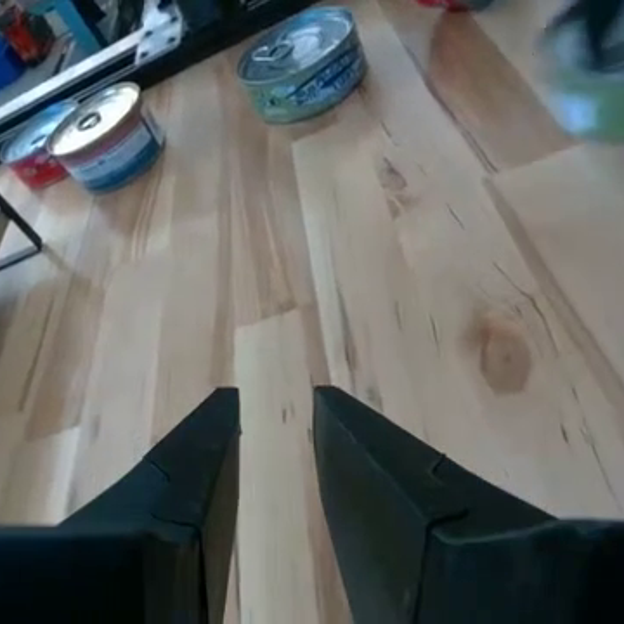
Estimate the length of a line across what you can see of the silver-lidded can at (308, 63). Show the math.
Actual size ≈ 7.8 cm
Opposite edges: (249, 95), (358, 37)
Size in the image = sqrt((358 - 249)^2 + (95 - 37)^2) = 123 px
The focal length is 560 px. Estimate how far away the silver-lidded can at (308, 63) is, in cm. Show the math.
Distance = focal length * actual size / size in the image = 560 * 7.8 / 123 = 35.5 cm
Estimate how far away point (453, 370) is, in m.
0.212
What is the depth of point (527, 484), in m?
0.176
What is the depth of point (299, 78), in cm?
35.6
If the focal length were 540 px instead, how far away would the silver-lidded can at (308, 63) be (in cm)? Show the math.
Distance = focal length * actual size / size in the image = 540 * 7.8 / 123 = 34.2 cm
